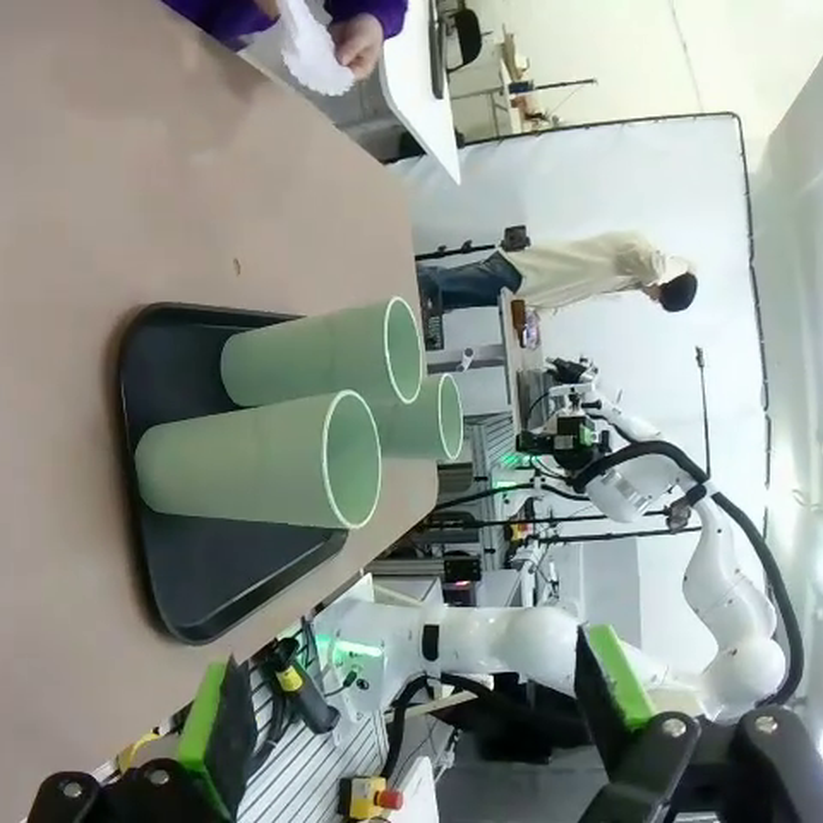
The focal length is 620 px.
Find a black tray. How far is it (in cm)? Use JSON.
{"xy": [210, 570], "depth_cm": 49.4}
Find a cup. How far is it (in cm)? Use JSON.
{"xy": [297, 462], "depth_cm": 35.1}
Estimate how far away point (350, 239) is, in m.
0.876
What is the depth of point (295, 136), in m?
0.699
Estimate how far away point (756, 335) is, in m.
3.049
